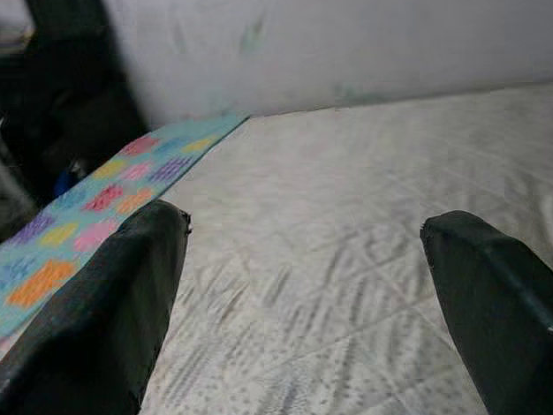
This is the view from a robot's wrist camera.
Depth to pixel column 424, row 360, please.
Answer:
Pixel column 424, row 360 sits about 44.5 cm away.
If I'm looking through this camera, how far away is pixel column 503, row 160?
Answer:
Roughly 72.8 cm from the viewpoint.
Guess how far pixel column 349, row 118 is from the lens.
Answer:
It's 111.8 cm away.
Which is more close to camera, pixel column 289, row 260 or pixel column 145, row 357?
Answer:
Pixel column 145, row 357 is the nearer one.
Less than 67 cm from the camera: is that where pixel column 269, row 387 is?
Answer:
Yes
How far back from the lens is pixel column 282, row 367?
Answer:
It's about 49.2 cm away.
